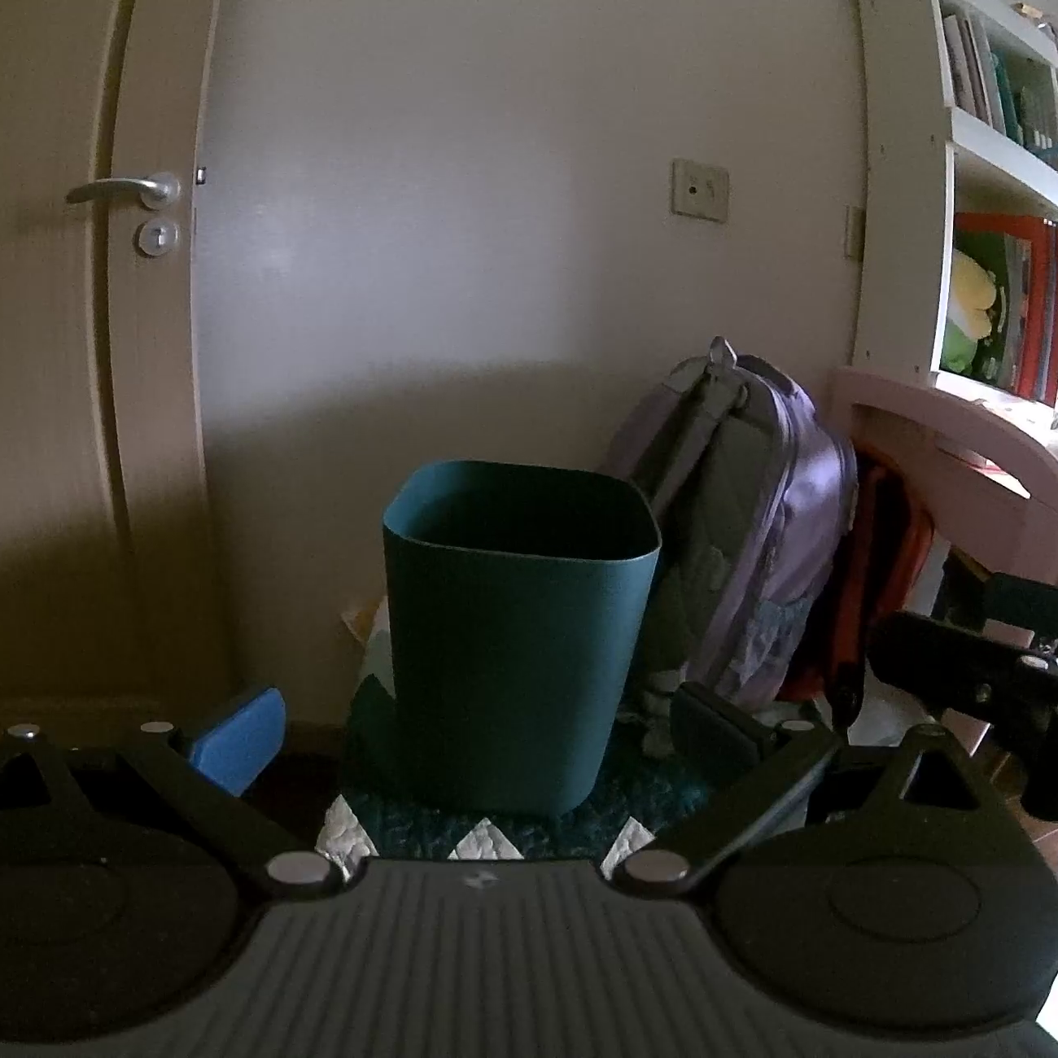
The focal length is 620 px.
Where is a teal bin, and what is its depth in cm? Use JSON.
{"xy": [518, 574], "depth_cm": 43.1}
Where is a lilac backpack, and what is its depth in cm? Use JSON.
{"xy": [749, 487], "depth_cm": 58.8}
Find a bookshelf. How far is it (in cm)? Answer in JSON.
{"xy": [934, 159], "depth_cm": 52.0}
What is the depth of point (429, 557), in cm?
43.8
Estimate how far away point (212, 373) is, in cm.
81.0
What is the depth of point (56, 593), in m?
0.786
